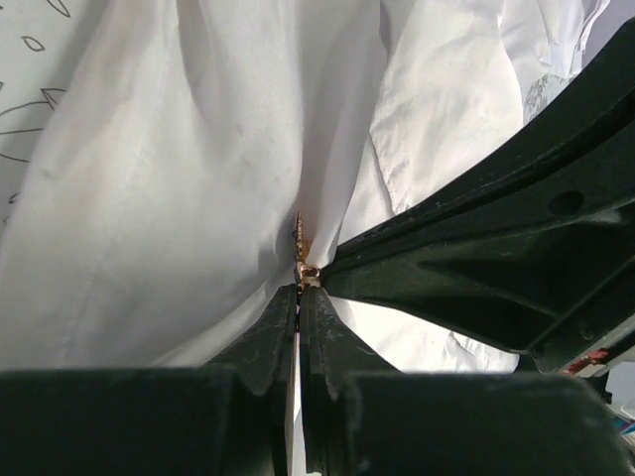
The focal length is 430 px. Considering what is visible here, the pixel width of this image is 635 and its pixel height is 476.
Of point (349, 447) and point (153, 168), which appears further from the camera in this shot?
point (153, 168)

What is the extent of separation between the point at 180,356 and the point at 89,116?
74mm

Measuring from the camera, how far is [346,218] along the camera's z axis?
7.61 inches

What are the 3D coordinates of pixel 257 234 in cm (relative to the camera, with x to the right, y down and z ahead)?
(-2.0, -0.1, 14.4)

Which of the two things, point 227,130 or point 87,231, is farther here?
point 227,130

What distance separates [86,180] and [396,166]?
16.4cm

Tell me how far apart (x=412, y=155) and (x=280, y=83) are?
0.121 metres

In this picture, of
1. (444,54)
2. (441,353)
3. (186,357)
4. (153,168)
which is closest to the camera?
(153,168)

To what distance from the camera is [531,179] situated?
127 millimetres

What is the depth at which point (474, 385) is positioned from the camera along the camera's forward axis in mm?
33

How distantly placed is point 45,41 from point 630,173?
0.138 metres

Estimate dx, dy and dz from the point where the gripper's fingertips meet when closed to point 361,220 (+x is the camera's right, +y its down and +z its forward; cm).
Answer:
(2.6, -2.9, 5.9)

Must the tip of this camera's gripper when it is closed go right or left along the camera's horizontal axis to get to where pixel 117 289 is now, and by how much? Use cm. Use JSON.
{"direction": "left", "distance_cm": 4.8}

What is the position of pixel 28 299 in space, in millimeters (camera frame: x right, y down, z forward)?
(-66, 14, 95)

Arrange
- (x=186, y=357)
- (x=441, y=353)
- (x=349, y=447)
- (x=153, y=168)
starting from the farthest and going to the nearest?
(x=441, y=353) > (x=186, y=357) > (x=153, y=168) > (x=349, y=447)

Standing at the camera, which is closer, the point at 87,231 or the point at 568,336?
the point at 87,231

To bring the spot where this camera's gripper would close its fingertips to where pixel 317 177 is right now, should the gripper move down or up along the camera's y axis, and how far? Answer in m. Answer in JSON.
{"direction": "up", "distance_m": 0.043}

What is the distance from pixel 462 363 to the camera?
1.285ft

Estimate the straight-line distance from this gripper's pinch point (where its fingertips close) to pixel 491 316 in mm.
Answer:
69

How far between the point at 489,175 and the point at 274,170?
0.069 m

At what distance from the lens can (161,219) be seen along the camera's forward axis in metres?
0.115

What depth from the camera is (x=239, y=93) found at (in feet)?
0.423

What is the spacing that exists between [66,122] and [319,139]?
0.087 metres

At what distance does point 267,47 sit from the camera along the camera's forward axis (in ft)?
0.439

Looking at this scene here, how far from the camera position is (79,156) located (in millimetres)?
97

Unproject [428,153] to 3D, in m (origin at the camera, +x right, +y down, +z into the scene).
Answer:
(0.067, -0.051, 0.258)

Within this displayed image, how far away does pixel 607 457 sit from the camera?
1.17 inches
